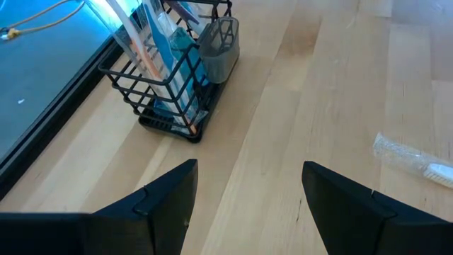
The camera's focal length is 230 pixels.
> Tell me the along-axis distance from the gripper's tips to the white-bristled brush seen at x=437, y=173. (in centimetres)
About 8.4 cm along the axis.
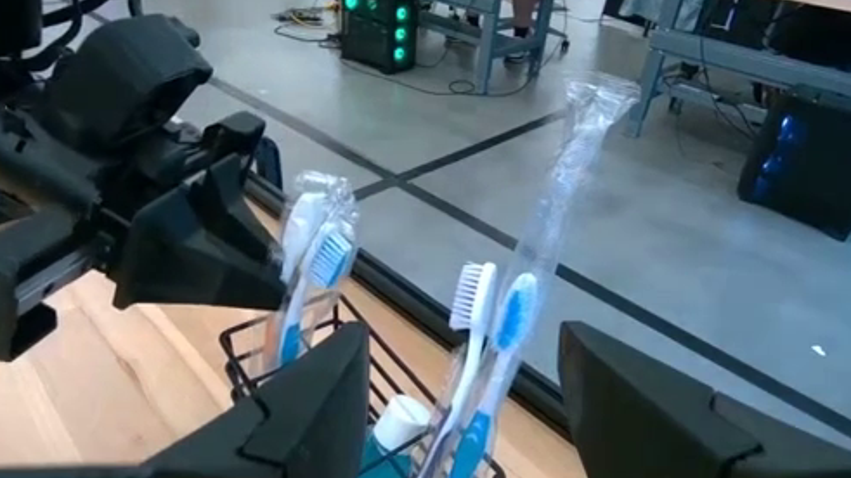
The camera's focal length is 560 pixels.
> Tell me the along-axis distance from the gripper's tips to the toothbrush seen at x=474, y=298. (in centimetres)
About 12.6 cm along the axis.
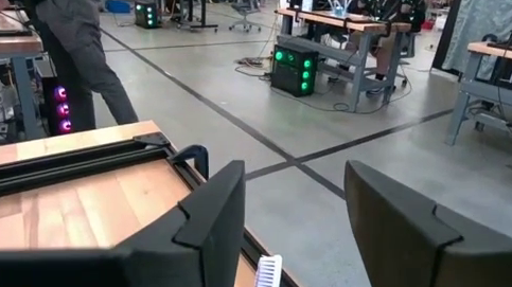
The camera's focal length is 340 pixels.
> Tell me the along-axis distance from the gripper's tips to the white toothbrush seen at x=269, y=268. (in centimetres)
About 8.9 cm along the axis.
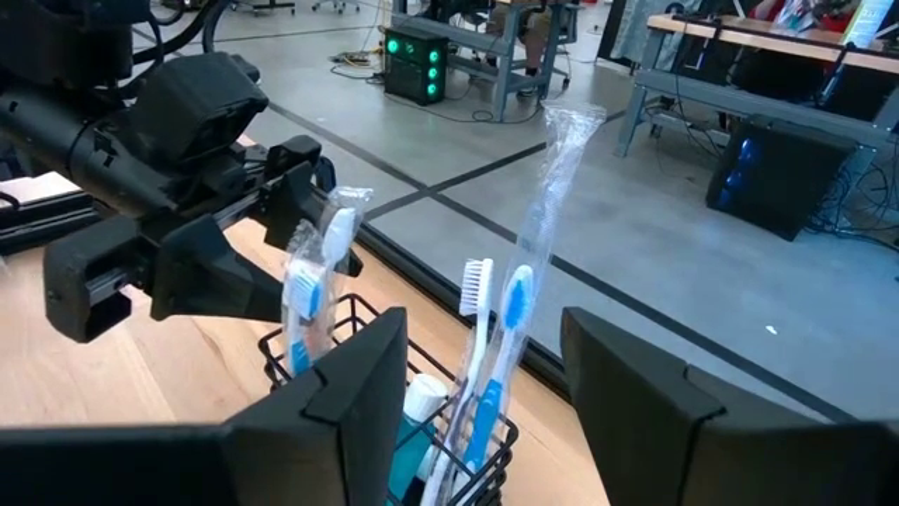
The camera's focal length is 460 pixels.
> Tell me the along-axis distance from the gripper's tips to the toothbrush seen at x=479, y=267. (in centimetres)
About 13.6 cm along the axis.
